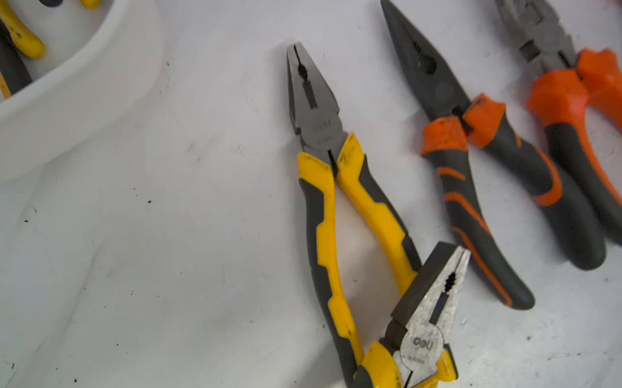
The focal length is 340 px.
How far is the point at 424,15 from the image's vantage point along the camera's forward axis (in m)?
0.207

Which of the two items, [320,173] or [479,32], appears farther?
[479,32]

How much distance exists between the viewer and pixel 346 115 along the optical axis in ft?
0.639

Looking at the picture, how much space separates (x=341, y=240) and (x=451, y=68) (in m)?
0.105

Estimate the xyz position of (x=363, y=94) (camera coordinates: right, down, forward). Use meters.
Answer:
(0.026, -0.049, 0.198)

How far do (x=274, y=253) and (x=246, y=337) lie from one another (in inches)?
1.75

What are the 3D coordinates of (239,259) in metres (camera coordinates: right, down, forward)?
(-0.038, 0.033, 0.178)

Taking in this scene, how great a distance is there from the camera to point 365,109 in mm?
196

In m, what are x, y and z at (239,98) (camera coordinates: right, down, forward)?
(-0.040, -0.048, 0.190)

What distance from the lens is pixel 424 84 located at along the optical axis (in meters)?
0.193

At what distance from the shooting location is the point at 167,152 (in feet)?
0.594

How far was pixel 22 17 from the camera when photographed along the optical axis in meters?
0.181

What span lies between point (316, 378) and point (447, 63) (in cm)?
16.4

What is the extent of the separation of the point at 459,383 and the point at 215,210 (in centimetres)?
15.2

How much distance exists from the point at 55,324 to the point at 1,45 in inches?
5.46

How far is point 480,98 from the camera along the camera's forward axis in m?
0.191

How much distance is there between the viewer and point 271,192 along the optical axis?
0.605 ft

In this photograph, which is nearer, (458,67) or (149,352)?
(149,352)

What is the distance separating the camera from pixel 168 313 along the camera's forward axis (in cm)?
16.9

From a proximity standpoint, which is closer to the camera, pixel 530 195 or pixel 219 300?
pixel 219 300

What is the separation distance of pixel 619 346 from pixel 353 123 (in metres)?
0.172
